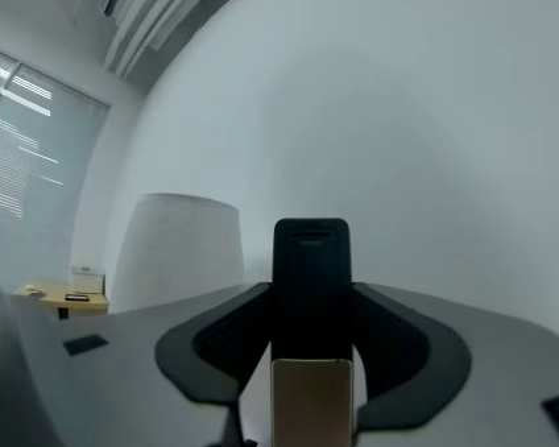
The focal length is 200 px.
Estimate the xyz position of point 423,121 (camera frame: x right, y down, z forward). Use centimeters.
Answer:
(14.9, -10.1, 15.5)

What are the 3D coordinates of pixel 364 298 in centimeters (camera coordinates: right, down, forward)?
(3.9, 3.7, 8.8)

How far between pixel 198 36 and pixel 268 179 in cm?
146.8

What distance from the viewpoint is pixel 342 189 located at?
0.21 m

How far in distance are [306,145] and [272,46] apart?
32.0 cm

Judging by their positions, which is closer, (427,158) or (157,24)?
(427,158)

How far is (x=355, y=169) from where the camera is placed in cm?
20.4

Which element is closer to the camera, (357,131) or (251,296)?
(251,296)

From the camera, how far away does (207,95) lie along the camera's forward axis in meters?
0.51

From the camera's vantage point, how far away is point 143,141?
1033 mm

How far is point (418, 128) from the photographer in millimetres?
159

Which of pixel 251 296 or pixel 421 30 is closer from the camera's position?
pixel 251 296

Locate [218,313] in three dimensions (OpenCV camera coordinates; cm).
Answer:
(-2.5, 3.6, 7.8)

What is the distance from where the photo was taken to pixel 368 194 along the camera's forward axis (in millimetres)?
192

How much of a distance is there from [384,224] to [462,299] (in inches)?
3.92

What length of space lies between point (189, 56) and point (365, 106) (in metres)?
1.28

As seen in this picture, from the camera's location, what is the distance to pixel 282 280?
10.7 cm

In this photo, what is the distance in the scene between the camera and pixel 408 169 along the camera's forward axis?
16.6 cm

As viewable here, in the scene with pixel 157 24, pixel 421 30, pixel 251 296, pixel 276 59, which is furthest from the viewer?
pixel 157 24

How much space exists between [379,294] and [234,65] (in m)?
0.62

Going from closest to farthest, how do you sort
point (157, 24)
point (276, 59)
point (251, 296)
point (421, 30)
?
1. point (251, 296)
2. point (421, 30)
3. point (276, 59)
4. point (157, 24)

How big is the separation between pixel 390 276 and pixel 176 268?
184 mm

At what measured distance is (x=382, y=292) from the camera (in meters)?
0.09
